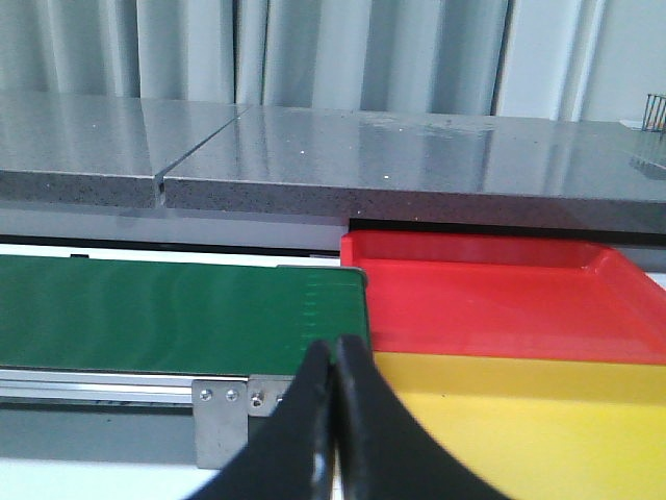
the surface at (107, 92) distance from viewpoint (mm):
1222
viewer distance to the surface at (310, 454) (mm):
70
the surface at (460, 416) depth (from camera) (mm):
377
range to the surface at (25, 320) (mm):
354
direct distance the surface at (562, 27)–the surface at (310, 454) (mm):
1272
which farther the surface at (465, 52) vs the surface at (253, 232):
surface at (465, 52)
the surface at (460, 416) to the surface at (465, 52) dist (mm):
996
